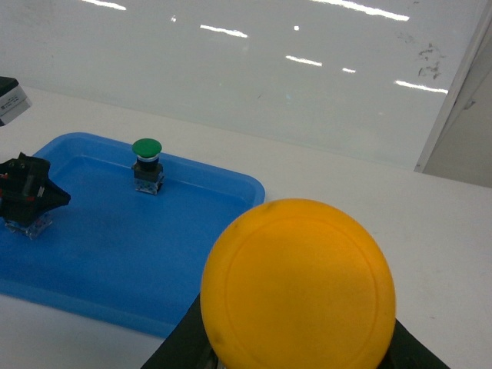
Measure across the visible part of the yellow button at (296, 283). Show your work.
Actual size: about 4.0 cm
Edges: (201, 283), (393, 283)
Size in the image = 393 - 201 = 192 px
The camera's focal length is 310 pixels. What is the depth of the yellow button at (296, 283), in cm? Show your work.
Distance from the camera = focal length * actual size / size in the image = 310 * 4.0 / 192 = 6.5 cm
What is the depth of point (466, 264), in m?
0.462
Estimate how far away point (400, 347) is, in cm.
6.5
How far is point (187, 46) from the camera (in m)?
0.577
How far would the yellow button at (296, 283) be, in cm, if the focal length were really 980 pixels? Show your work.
Distance from the camera = focal length * actual size / size in the image = 980 * 4.0 / 192 = 20.4 cm
